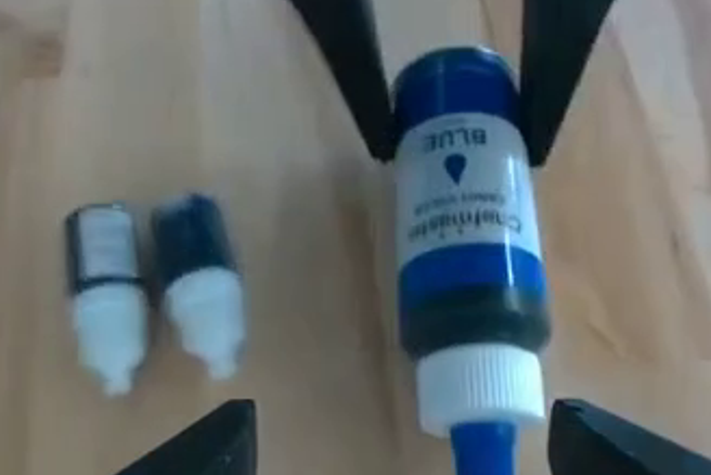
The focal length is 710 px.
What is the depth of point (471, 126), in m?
0.152
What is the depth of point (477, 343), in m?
0.134
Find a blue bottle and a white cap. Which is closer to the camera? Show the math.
Blue bottle: at (473, 285), depth: about 13.6 cm
White cap: at (107, 306), depth: about 17.1 cm
Compare the depths: 13.6 < 17.1
Closer to the camera: blue bottle
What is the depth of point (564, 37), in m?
0.147
